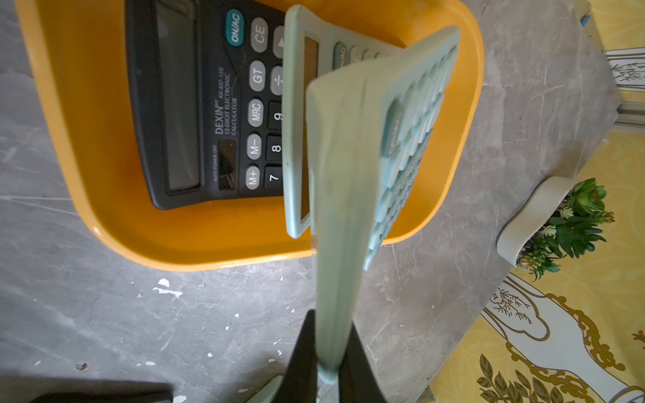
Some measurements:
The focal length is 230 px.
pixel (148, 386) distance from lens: 0.239 meters
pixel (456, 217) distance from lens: 0.334 meters
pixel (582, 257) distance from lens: 0.451 meters
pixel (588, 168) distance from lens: 0.439 meters
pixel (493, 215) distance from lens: 0.370 meters
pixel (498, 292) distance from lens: 0.554 meters
